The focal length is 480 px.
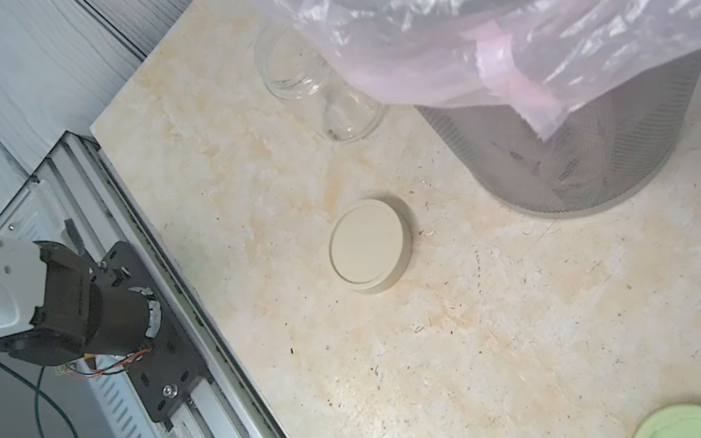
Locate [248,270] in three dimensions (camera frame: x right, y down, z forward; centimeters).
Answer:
(-9.5, 4.9, 50.7)

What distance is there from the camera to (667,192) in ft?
1.06

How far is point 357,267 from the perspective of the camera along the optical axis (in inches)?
16.83

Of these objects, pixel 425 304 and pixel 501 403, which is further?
pixel 425 304

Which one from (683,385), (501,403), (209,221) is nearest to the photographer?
(683,385)

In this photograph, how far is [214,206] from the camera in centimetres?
55.6

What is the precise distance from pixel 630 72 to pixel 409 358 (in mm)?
302

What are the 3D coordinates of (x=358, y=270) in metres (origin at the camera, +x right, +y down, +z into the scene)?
(0.011, 0.043, 0.426)

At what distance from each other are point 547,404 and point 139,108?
585 mm

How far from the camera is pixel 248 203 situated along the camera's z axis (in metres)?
0.53

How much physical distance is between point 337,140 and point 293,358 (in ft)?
0.66

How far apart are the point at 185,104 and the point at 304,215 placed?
0.779 feet

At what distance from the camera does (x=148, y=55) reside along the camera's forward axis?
70.4cm

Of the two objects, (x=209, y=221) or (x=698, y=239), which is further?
(x=209, y=221)

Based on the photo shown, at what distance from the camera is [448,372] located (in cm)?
37.6

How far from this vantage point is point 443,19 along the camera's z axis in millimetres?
151

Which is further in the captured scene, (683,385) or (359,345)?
(359,345)

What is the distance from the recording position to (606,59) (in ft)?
0.45

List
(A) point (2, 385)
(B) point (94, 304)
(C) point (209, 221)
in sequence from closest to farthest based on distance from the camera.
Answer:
(B) point (94, 304) < (C) point (209, 221) < (A) point (2, 385)

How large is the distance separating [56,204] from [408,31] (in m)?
0.64

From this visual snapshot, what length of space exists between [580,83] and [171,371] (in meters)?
0.46

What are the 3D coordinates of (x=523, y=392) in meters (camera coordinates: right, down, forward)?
(0.132, 0.123, 0.341)

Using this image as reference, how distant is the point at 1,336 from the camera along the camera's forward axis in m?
0.42
